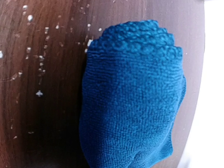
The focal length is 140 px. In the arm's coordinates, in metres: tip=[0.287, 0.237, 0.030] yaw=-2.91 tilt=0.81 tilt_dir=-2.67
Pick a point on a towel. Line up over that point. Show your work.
Towel: pixel (133, 101)
Where the gripper would land: (110, 167)
Gap right in the picture ~ -0.002 m
Gap up in the picture ~ 0.055 m
Picture right, in the arm's axes = (cos(yaw), sin(yaw)) = (cos(-2.91), sin(-2.91)) = (-0.973, -0.230)
Picture up, in the arm's axes = (-sin(yaw), cos(yaw)) = (0.230, -0.973)
Move = gap right * picture right + gap up * picture up = -0.002 * (-0.973, -0.230) + 0.055 * (0.230, -0.973) = (0.015, -0.053) m
Goal = tip + move = (0.287, 0.237) + (0.015, -0.053) = (0.302, 0.184) m
Length of the move = sqrt(0.015**2 + (-0.053)**2) = 0.055 m
Lined up already (within 0.02 m)? 0.055 >= 0.02, so no
